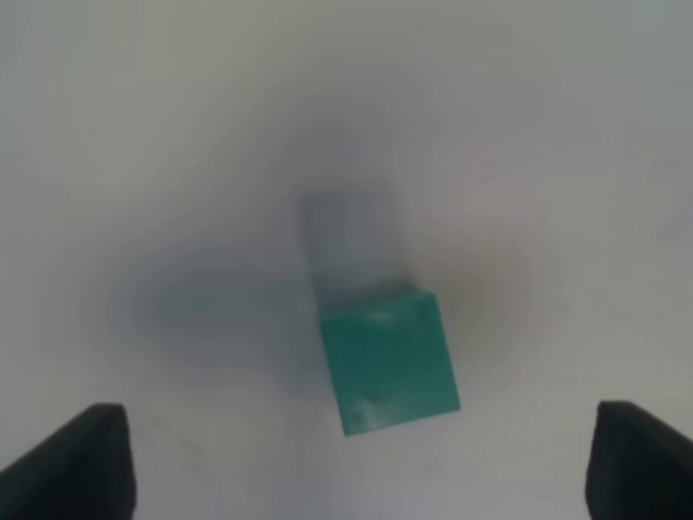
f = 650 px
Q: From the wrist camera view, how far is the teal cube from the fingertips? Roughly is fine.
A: About 4 in.
